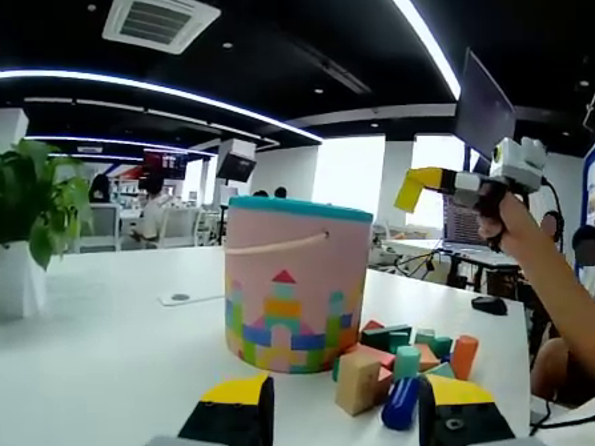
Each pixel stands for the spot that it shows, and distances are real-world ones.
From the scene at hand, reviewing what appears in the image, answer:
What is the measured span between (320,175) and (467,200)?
582.4 cm

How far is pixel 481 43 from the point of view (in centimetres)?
195.6

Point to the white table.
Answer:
(68, 373)

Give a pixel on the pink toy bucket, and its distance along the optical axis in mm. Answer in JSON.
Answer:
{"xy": [290, 282], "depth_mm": 297}

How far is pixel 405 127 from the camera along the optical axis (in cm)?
482.9

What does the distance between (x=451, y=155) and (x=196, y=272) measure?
4.767m

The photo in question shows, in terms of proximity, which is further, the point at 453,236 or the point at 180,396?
the point at 453,236

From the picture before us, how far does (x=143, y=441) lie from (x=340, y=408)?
199 millimetres

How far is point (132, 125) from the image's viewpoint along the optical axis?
5457 millimetres

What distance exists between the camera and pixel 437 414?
65 mm

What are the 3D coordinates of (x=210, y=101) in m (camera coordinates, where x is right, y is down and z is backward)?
(-1.374, -1.877, -3.910)

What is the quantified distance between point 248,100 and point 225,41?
221.1cm

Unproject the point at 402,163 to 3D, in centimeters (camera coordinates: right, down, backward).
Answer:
(190.1, -114.8, -485.4)

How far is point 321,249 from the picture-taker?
29.6cm

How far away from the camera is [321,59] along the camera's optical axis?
124.47 inches

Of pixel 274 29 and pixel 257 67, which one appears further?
pixel 257 67

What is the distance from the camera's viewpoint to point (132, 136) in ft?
18.949

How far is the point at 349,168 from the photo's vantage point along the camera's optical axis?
5.622 metres

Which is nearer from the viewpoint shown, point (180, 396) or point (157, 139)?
point (180, 396)
